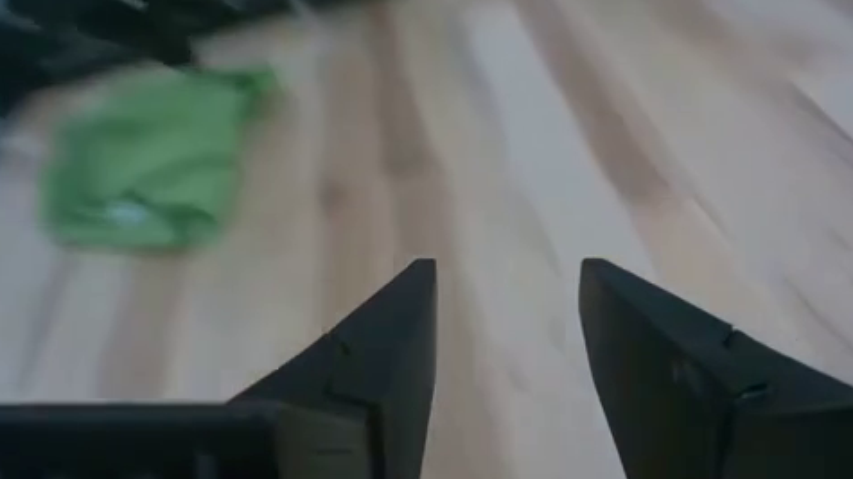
breadth of the green towel at pixel (140, 176) (cm): 12.1
